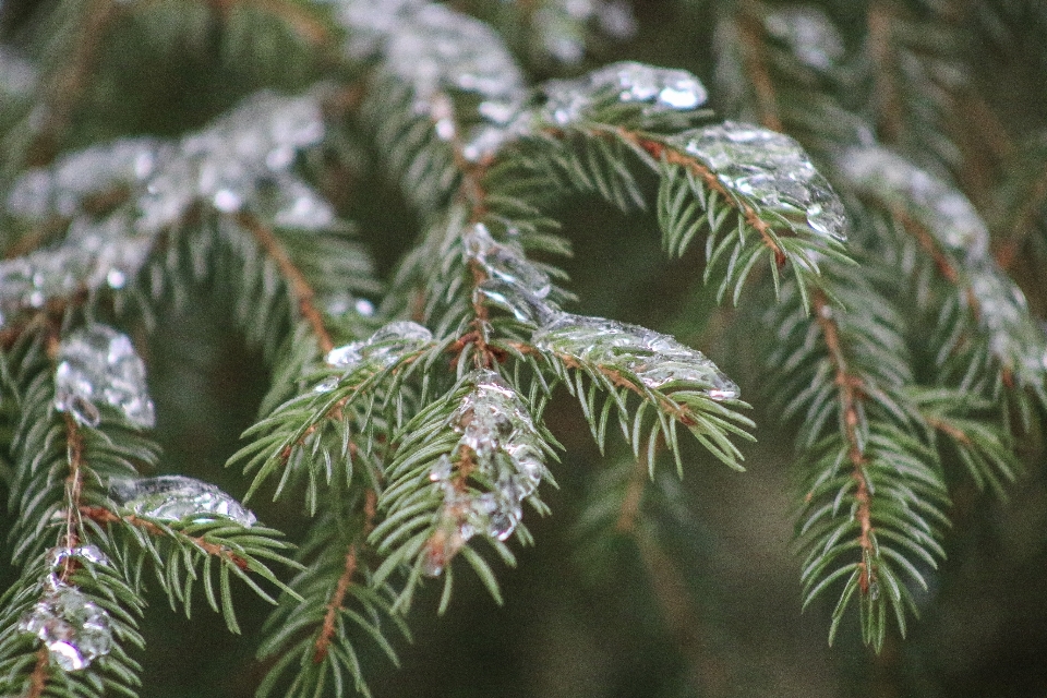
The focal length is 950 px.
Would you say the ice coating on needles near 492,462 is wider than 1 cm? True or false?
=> true
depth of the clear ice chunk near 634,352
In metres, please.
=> 0.234 m
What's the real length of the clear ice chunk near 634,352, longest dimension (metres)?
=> 0.050 m
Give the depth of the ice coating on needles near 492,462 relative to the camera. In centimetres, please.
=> 21.3 cm
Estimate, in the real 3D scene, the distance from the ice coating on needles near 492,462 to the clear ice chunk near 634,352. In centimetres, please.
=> 4.7 cm
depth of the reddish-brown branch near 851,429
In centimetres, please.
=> 26.7 cm
